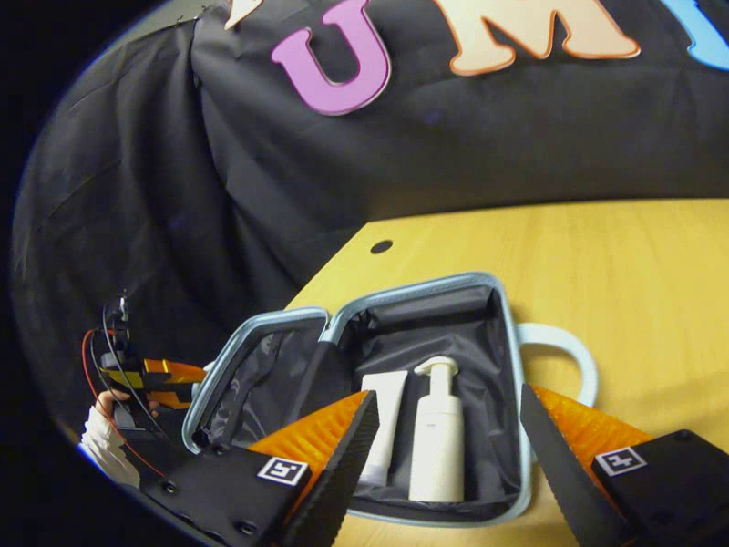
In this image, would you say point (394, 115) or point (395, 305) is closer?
point (395, 305)

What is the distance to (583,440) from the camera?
0.07m

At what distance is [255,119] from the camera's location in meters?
0.69

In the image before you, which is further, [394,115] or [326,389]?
[394,115]

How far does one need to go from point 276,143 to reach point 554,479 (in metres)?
0.89

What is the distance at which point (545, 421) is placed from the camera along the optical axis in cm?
9.3

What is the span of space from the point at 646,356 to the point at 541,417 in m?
0.26

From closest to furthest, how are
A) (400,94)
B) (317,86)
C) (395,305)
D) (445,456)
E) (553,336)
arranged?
(445,456), (553,336), (395,305), (400,94), (317,86)

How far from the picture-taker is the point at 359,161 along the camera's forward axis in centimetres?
66.1

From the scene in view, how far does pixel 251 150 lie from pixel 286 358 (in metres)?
0.71

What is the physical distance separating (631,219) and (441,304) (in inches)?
16.94

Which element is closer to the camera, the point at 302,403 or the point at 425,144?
the point at 302,403

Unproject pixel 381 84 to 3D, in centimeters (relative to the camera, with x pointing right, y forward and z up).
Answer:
(0.2, 47.6, 43.1)

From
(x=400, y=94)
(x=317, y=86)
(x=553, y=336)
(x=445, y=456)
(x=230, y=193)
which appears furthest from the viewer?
(x=230, y=193)

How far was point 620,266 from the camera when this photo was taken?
31.4 centimetres

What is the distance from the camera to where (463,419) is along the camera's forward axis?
25.2 centimetres

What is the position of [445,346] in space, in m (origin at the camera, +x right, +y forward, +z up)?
(0.099, 0.349, -0.107)

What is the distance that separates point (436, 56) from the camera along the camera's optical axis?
1.289 ft

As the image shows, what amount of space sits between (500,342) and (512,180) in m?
0.41

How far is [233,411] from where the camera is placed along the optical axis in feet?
1.19

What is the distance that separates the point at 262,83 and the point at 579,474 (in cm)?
92.2

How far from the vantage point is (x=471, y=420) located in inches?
9.66

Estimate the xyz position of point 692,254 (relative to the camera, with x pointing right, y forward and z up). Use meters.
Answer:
(0.504, 0.233, 0.036)
